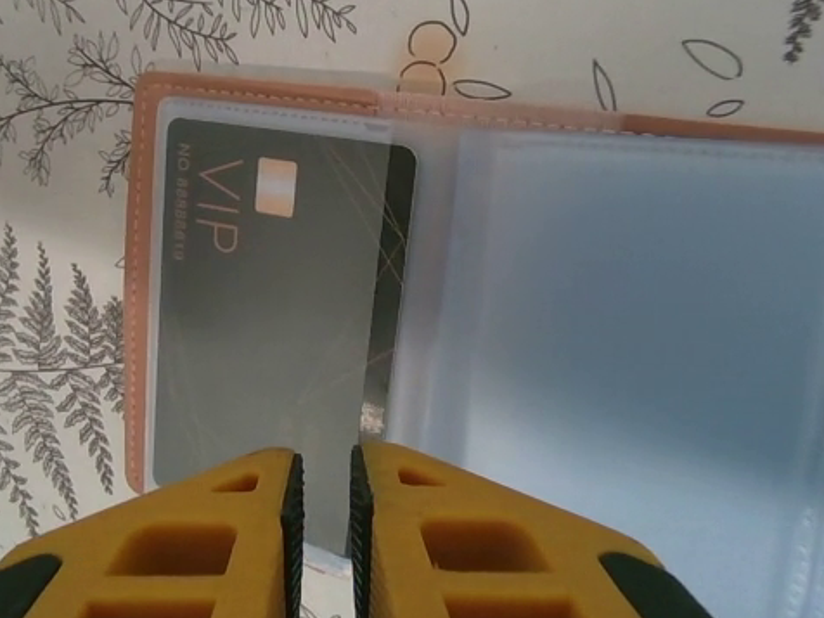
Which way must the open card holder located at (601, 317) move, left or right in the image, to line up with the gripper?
left
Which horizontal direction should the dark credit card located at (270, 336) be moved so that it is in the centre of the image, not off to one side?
right
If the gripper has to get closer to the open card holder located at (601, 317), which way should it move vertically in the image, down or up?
up
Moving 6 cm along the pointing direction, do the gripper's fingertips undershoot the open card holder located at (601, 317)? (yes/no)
no
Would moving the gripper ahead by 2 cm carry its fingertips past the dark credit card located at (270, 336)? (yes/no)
no
